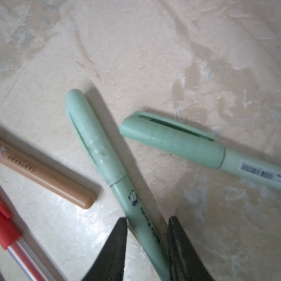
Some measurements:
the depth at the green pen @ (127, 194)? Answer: approximately 9.5 centimetres
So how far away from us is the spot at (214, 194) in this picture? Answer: approximately 9.3 centimetres
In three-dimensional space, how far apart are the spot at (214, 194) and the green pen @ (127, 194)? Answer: approximately 5.2 centimetres
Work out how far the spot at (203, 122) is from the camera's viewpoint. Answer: approximately 9.4 centimetres
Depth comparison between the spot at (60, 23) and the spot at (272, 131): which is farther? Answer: the spot at (60, 23)
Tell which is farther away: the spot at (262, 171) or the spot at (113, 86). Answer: the spot at (113, 86)
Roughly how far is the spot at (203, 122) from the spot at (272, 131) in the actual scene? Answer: approximately 3.9 centimetres
